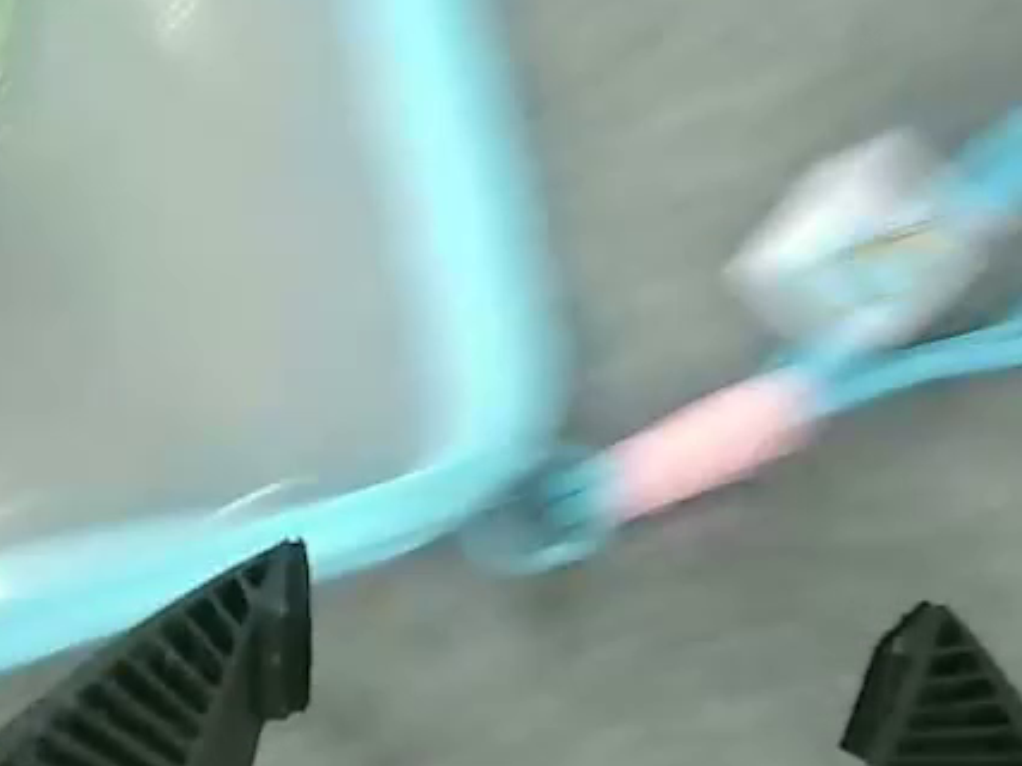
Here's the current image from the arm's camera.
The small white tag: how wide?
Something like 1.7 inches.
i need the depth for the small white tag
8.1 inches.
